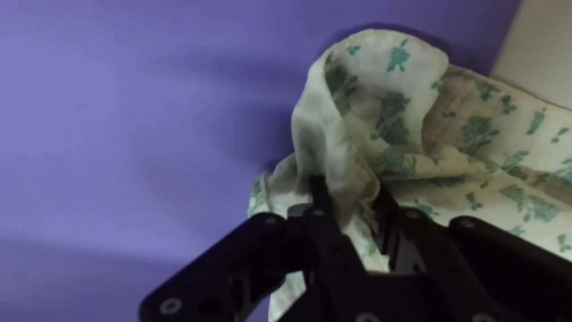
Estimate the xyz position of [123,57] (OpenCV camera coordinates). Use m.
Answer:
(-0.071, -0.045, 0.143)

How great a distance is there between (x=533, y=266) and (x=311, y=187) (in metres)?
0.086

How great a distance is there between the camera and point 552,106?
164 mm

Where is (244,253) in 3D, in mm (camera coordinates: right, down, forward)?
(-13, 28, 101)

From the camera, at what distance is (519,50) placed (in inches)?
6.00

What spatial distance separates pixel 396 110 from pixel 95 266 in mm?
189

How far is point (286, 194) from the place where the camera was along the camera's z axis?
163 millimetres

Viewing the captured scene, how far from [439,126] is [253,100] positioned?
92mm

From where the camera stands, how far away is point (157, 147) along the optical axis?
0.162 m

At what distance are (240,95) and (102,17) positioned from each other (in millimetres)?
64

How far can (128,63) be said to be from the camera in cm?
14.4

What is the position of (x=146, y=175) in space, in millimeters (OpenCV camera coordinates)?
(-73, 7, 169)

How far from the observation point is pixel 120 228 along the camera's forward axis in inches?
7.18

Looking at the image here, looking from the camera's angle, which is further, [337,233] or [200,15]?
[200,15]

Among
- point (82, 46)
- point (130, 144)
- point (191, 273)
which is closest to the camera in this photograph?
point (191, 273)

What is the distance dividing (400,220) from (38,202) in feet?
0.588

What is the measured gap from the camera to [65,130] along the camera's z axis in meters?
0.155

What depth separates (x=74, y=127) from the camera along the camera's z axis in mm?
155

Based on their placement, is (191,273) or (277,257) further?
(277,257)

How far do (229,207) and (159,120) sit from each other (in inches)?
2.31

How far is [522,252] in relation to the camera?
0.341 feet

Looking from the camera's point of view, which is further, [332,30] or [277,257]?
[332,30]

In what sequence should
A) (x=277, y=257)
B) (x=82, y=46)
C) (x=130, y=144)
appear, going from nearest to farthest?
(x=277, y=257)
(x=82, y=46)
(x=130, y=144)
